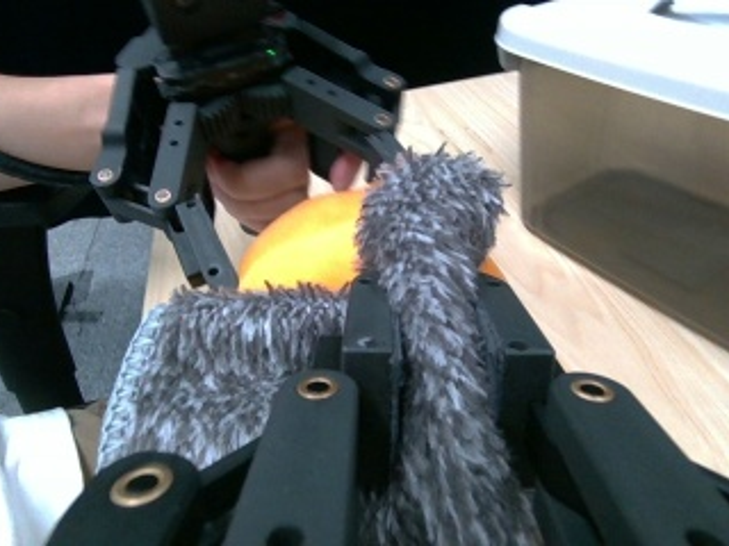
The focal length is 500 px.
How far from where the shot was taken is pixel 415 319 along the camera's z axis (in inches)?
3.17

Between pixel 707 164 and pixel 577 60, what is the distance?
74mm

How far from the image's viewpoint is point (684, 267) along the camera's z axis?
0.251 metres

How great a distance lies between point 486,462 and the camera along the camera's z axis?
68 millimetres

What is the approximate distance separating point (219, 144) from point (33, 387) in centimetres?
42.2

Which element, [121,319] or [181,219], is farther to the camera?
[121,319]

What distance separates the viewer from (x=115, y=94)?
18.7 cm

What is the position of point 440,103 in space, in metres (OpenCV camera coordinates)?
(0.081, -0.180, 0.522)

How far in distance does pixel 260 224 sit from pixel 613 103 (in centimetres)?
18.2

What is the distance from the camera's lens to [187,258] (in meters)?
0.156

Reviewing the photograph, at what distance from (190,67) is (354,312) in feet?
0.486

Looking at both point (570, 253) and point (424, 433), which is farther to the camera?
point (570, 253)

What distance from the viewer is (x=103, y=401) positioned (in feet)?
1.310

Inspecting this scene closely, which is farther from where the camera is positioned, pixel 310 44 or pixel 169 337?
pixel 310 44

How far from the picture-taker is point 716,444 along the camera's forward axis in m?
0.212

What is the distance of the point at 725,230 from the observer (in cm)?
22.1

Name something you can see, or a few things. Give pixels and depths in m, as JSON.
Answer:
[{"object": "box", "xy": [689, 205], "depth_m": 0.232}, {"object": "ball", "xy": [308, 244], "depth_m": 0.140}]

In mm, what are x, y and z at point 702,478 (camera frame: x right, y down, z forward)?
(36, 22, 52)
